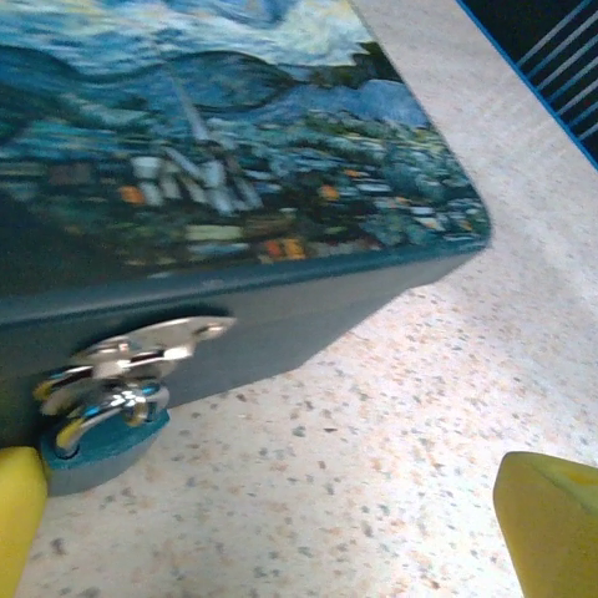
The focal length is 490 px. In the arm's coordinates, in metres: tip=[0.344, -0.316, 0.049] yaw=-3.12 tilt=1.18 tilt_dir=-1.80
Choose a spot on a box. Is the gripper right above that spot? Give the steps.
Box: pixel (173, 188)
Spot straight below the gripper: (192, 513)
Gap right in the image ≈ -0.038 m
Gap up in the image ≈ 0.022 m
Image right, in the arm's axes = (cos(yaw), sin(yaw)) = (cos(-3.12), sin(-3.12)) = (-1.000, -0.022)
Image up, in the arm's axes = (-sin(yaw), cos(yaw)) = (0.022, -1.000)
Move = gap right × image right + gap up × image up = -0.038 × (-1.000, -0.022) + 0.022 × (0.022, -1.000) = (0.038, -0.021) m
New position = tip + move = (0.344, -0.316) + (0.038, -0.021) = (0.382, -0.337) m
Length of the move = √(0.038² + (-0.021)²) = 0.043 m
Lined up (within 0.02 m)? 0.043 ≥ 0.02, so no
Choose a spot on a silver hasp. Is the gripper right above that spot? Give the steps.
Silver hasp: pixel (145, 350)
Spot straight below the gripper: (192, 513)
Gap right in the image ≈ -0.033 m
Gap up in the image ≈ 0.007 m
Image right, in the arm's axes = (cos(yaw), sin(yaw)) = (cos(-3.12), sin(-3.12)) = (-1.000, -0.022)
Image up, in the arm's axes = (-sin(yaw), cos(yaw)) = (0.022, -1.000)
Move = gap right × image right + gap up × image up = -0.033 × (-1.000, -0.022) + 0.007 × (0.022, -1.000) = (0.033, -0.006) m
New position = tip + move = (0.344, -0.316) + (0.033, -0.006) = (0.377, -0.322) m
Length of the move = √(0.033² + (-0.006)²) = 0.034 m
Lined up (within 0.02 m)? 0.034 ≥ 0.02, so no
